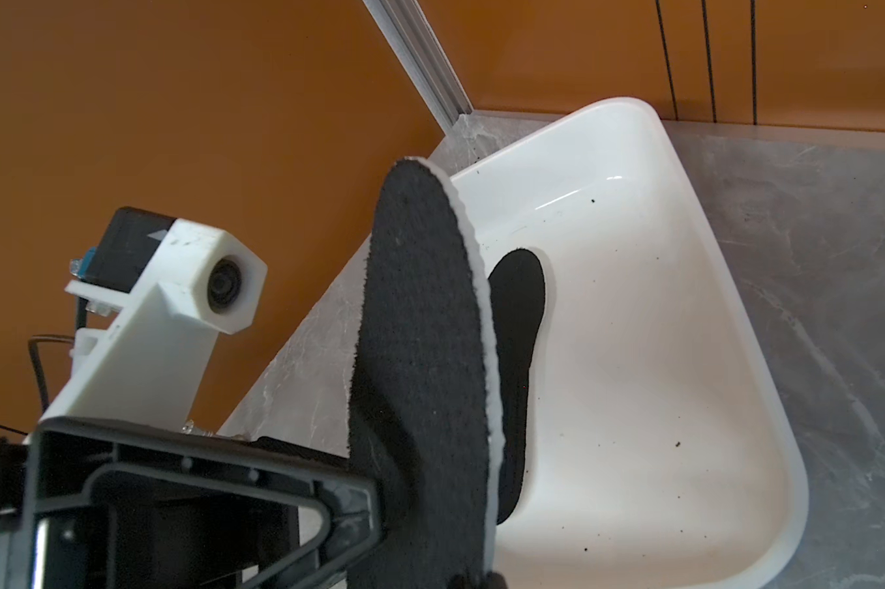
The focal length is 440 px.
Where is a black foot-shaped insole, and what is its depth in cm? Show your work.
Pixel: (515, 281)
Opposite edges: (516, 249), (523, 479)
Apparent span = sqrt((523 - 516)^2 + (479 - 249)^2) = 230 px
True span ≈ 20.4 cm
Distance = focal length * true span / apparent span = 440 * 20.4 / 230 = 39.0 cm
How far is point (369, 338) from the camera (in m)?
0.151
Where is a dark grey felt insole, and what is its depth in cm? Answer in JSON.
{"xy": [420, 427], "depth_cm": 11.7}
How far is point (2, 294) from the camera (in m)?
0.420
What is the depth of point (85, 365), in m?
0.135
